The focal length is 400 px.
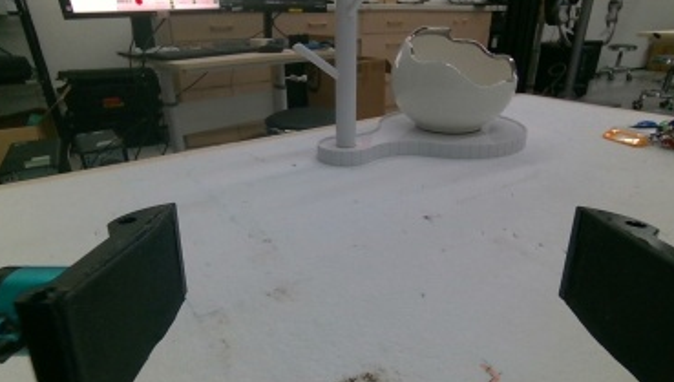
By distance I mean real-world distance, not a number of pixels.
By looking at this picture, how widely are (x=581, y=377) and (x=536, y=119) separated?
46.4 cm

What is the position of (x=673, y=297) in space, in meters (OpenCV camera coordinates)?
(0.056, 0.018, 0.066)

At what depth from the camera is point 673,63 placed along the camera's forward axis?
333.7 cm

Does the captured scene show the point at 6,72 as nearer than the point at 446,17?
Yes

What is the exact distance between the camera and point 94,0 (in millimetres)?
1404

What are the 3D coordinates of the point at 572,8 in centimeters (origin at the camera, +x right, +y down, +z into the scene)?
(190.0, -147.4, 322.4)

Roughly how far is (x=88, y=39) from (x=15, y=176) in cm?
174.1

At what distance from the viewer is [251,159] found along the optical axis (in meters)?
0.415

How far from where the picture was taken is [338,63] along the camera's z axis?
0.370 metres

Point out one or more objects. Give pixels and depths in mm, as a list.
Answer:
- bowl [452,81]: 395 mm

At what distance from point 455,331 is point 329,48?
5.373ft

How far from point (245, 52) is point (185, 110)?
1.500ft

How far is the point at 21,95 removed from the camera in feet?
8.151

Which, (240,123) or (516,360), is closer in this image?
(516,360)

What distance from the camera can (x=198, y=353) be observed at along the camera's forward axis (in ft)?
0.579

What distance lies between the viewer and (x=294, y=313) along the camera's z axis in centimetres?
20.0

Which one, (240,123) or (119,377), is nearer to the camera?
(119,377)

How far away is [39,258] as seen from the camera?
24.8cm
